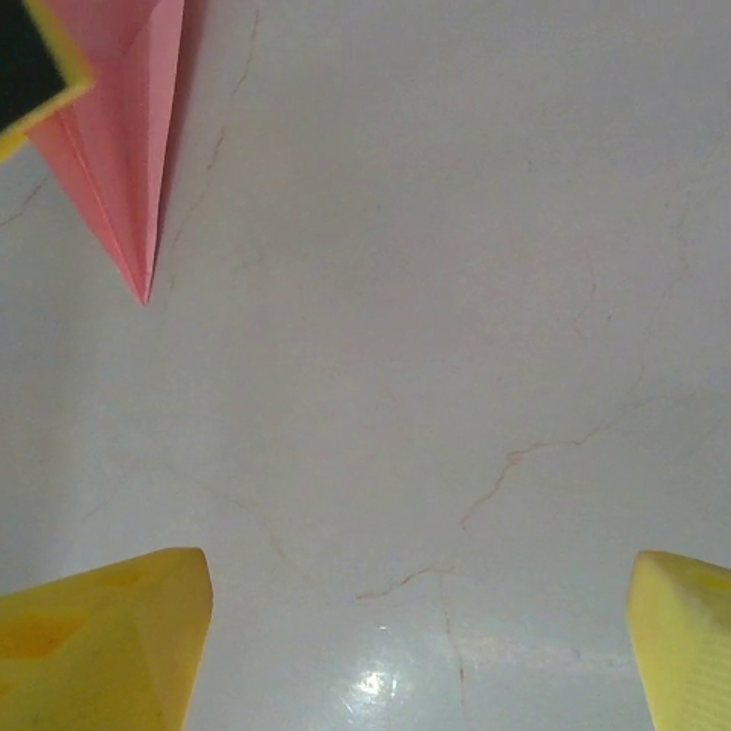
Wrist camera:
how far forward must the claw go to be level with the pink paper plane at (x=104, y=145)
200mm.
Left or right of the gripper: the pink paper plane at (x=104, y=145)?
Left.
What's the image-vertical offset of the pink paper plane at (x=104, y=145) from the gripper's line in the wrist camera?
42mm up.
